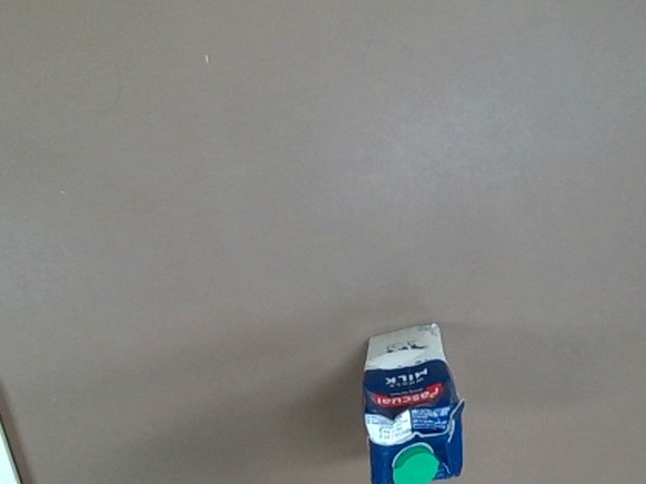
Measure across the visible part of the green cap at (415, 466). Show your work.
Real size ≈ 3.4 cm
Opposite edges: (393, 466), (438, 466)
Apparent size = 438 - 393 = 45 px
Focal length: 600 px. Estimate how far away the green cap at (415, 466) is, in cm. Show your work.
Depth = focal length × real size / apparent size = 600 × 3.4 / 45 = 45.3 cm
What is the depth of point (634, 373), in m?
0.623
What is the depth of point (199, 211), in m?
0.620
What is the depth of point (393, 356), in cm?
53.6
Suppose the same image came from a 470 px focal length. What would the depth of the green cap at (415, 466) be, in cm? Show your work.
Depth = focal length × real size / apparent size = 470 × 3.4 / 45 = 35.5 cm
